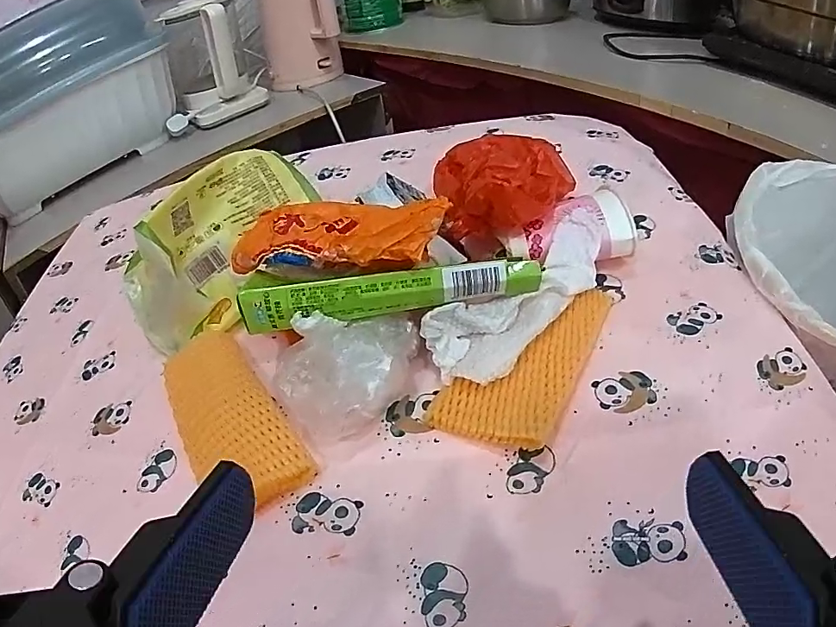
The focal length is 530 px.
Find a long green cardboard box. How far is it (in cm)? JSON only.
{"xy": [391, 293], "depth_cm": 27.6}
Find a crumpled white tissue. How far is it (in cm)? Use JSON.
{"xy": [507, 323], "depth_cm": 30.2}
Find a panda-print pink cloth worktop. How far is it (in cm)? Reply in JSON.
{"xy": [464, 608], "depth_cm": 20.2}
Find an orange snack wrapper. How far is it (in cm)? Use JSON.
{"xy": [335, 241], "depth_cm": 28.2}
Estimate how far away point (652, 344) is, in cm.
31.0
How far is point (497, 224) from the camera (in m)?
0.342
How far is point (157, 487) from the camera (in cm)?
26.2
